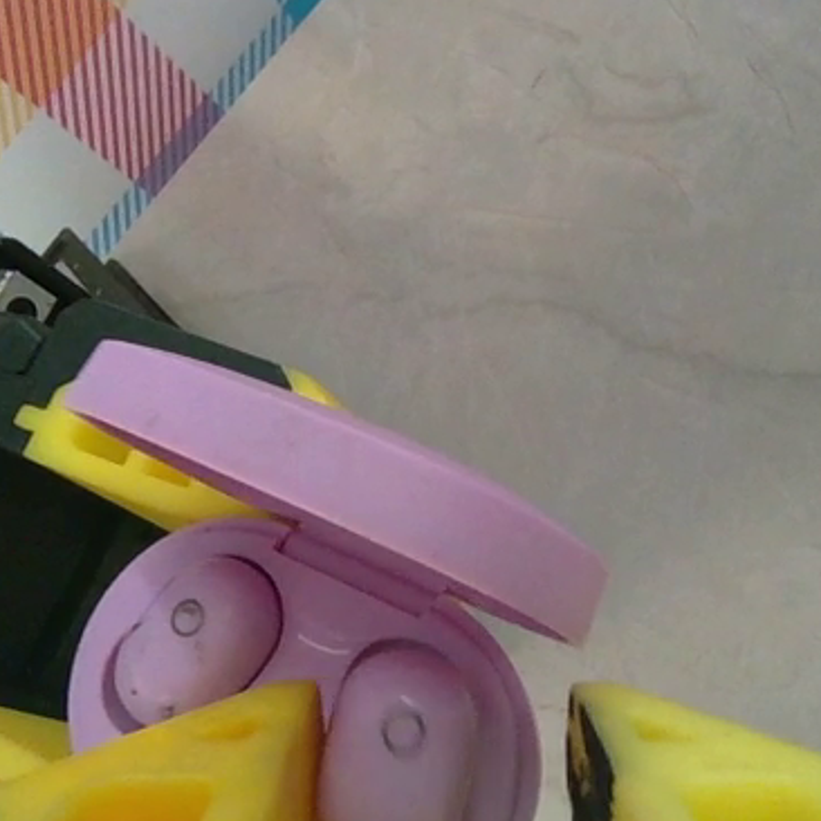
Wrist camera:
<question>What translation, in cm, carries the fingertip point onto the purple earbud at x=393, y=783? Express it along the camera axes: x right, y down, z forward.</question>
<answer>[-0.5, 0.3, -0.8]</answer>
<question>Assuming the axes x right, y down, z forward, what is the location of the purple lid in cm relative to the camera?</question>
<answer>[-0.5, 0.8, 7.1]</answer>
